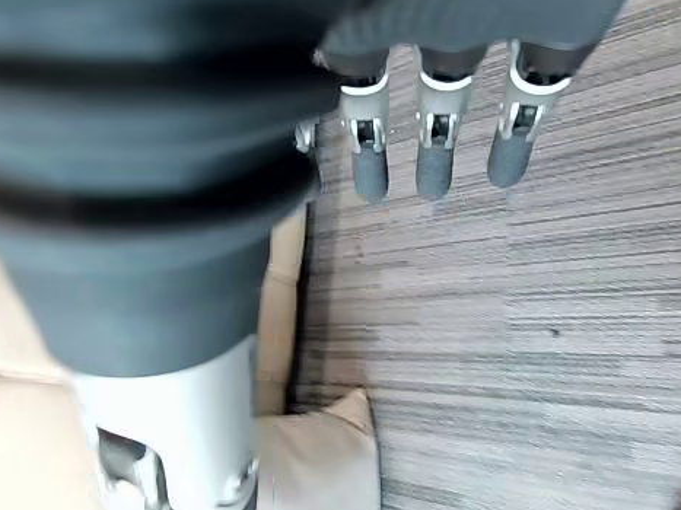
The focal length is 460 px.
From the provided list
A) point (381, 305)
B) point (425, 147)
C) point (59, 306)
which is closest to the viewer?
point (59, 306)

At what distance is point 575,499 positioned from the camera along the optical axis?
1.819 ft

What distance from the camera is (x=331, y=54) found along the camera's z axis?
94mm

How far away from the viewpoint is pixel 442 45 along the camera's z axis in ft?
0.295

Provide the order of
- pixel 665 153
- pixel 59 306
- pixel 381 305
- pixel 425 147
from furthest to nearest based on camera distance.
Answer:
pixel 381 305 → pixel 665 153 → pixel 425 147 → pixel 59 306

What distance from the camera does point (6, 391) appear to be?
0.629m

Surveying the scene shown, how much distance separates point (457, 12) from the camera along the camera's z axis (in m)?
0.080

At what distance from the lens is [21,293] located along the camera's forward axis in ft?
0.207

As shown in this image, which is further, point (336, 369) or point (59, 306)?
point (336, 369)

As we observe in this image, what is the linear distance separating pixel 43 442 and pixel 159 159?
0.664 metres

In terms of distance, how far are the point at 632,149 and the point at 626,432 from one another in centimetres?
35.7

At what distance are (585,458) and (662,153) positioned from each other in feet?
1.290

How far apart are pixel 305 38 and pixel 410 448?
710 mm

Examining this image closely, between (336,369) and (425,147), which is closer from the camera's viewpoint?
(425,147)

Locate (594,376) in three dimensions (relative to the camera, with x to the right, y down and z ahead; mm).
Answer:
(323, 155, 575)

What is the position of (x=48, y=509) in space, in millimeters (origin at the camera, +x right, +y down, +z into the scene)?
(-349, 305, 537)

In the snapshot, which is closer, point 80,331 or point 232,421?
point 80,331

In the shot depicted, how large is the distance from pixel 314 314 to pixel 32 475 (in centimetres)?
47.0

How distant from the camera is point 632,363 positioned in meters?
0.556

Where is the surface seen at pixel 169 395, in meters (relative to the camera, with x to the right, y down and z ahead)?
(-0.029, 0.024, 0.077)

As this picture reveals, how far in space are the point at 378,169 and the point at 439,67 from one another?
0.145 ft

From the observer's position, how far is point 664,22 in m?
0.615

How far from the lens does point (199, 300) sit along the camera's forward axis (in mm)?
63
